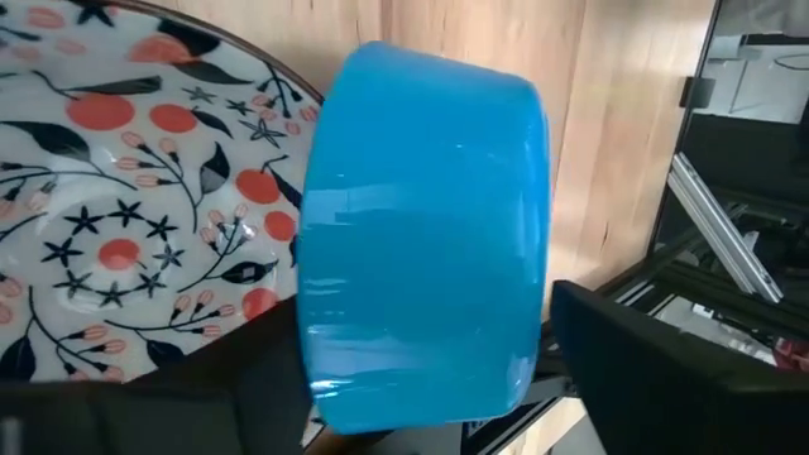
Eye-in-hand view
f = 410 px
The plain blue mini bowl at (422,238) width in inches?
Answer: 1.9
Could you estimate how far the white floral-patterned mini bowl at (158,118) is from the camera in inches?
Answer: 3.9
how long is the thing, the plain blue mini bowl at (422,238)
Give it in inches.
Answer: 3.4
Please report the distance between the lens and the plain blue mini bowl at (422,238). Give it in inches.
Answer: 3.1
